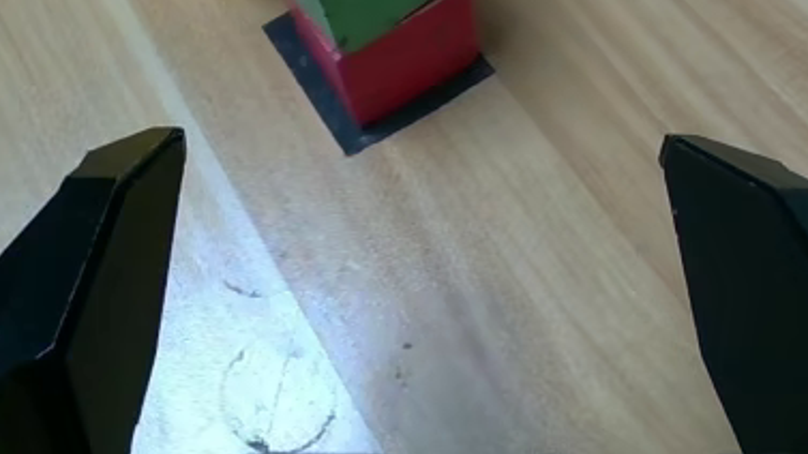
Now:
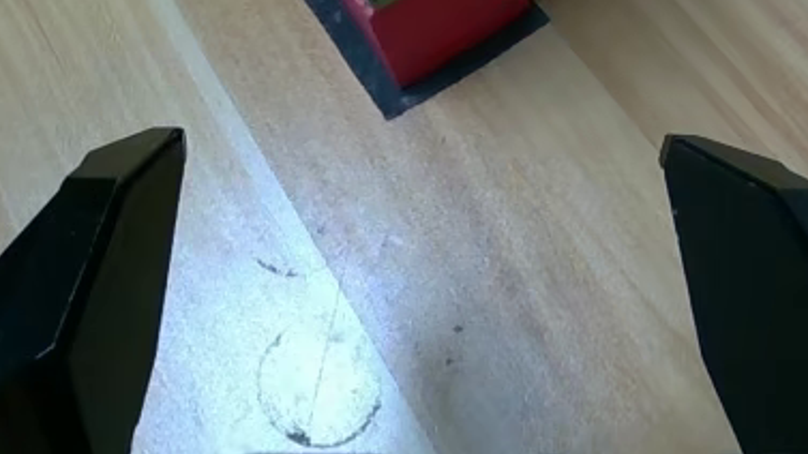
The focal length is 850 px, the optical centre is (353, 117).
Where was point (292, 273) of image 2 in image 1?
[255, 293]
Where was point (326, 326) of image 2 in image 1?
[286, 342]
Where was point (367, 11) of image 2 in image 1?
[334, 57]
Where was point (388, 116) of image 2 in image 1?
[348, 153]
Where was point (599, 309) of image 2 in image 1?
[533, 329]
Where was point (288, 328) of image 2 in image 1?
[250, 344]
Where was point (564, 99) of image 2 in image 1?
[507, 142]
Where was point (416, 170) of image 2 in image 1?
[373, 202]
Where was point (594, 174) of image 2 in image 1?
[532, 209]
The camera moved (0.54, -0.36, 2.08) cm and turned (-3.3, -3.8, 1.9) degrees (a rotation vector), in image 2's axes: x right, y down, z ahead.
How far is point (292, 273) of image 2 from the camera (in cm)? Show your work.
Same point in image 1: (255, 293)
Lens distortion: small
Corrected for the turn = (255, 293) rotated by (3.3, 3.8, -1.9) degrees = (317, 244)
Parallax in y = 244 - 273 = -29 px
Pixels from centre = 244 - 117 = 127 px
Depth = (focal length * move down - pixels from centre * move ahead) / parallax = (850 * (-0.36) - 127 * 2.08) / (-29) = (-306 - 264.16) / (-29) = -570.16 / (-29) = 19.7 cm
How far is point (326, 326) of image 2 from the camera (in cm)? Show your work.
Same point in image 1: (286, 342)
Lens distortion: small
Corrected for the turn = (286, 342) rotated by (3.3, 3.8, -1.9) degrees = (350, 291)
Parallax in y = 291 - 326 = -35 px
Pixels from centre = 291 - 117 = 174 px
Depth = (focal length * move down - pixels from centre * move ahead) / parallax = (850 * (-0.36) - 174 * 2.08) / (-35) = (-306 - 361.92) / (-35) = -667.92 / (-35) = 19.1 cm
